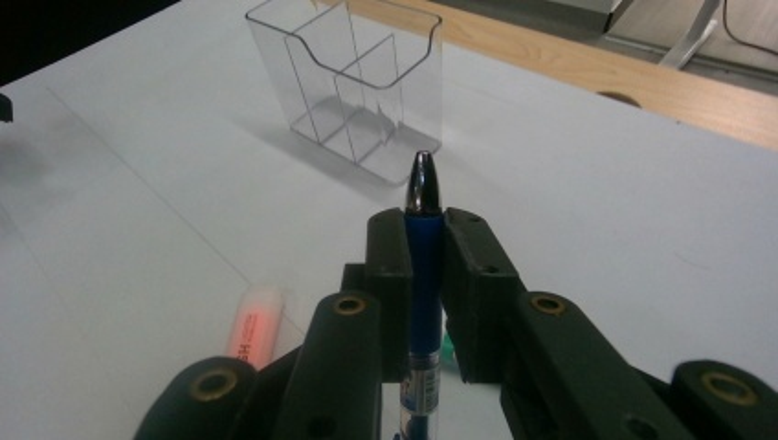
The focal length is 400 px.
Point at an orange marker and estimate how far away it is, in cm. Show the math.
Pixel: (257, 318)
Endpoints: (235, 321), (277, 331)
Size in the image = sqrt((277 - 235)^2 + (331 - 321)^2) = 43 px
Physical size ≈ 2.4 cm
Depth = focal length * physical size / size in the image = 400 * 2.4 / 43 = 22.3 cm
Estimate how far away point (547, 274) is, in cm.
23.8
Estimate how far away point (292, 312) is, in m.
0.242
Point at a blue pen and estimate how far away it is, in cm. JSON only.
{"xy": [422, 200], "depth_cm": 9.9}
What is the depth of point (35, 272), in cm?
28.1
